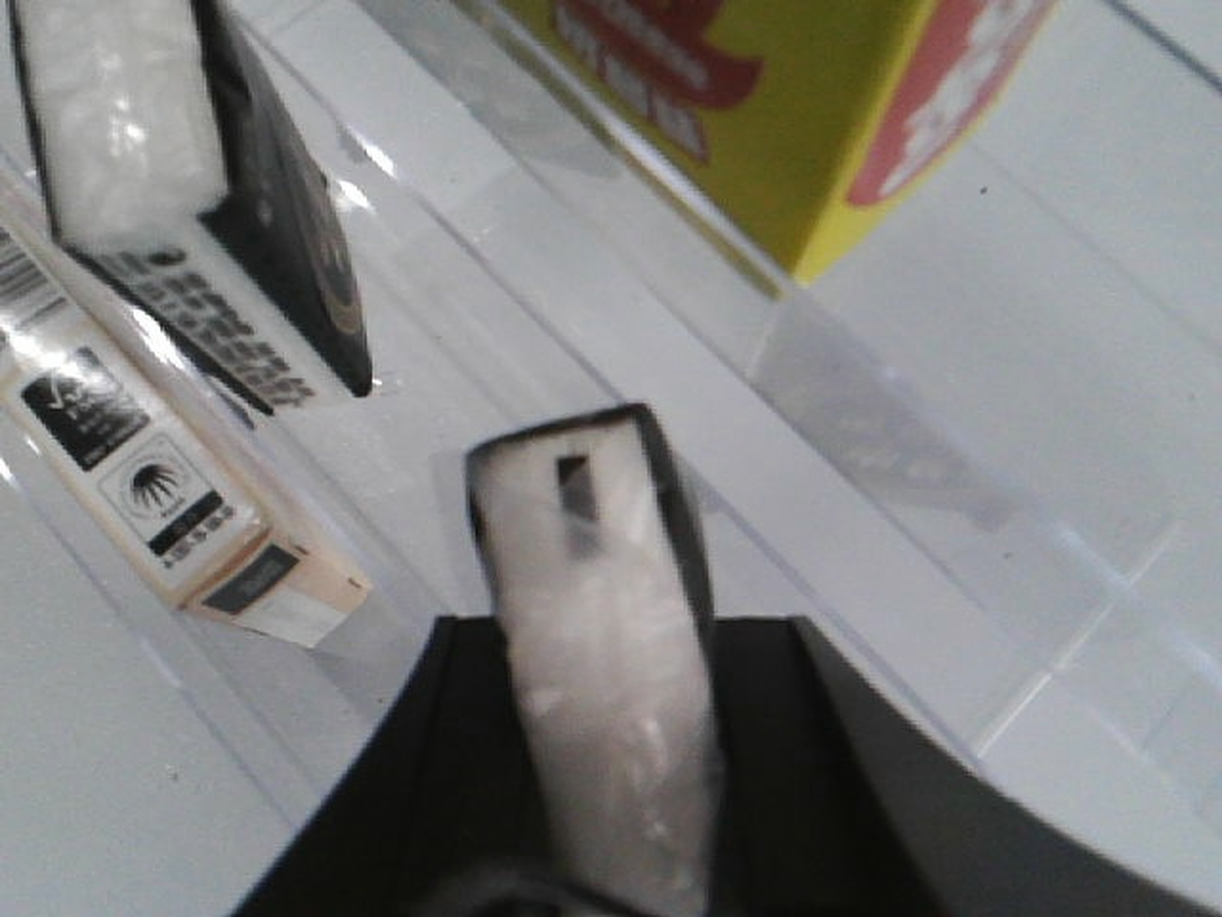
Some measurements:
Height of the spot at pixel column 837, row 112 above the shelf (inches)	7.2
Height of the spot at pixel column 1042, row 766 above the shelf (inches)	0.0
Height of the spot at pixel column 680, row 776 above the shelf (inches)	6.4
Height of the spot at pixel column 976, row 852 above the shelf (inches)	7.1
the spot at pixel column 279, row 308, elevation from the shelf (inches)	4.8
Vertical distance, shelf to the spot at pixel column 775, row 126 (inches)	6.9
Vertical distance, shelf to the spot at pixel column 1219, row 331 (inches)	0.0
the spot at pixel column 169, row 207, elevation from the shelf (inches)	5.9
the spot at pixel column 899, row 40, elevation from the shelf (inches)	7.6
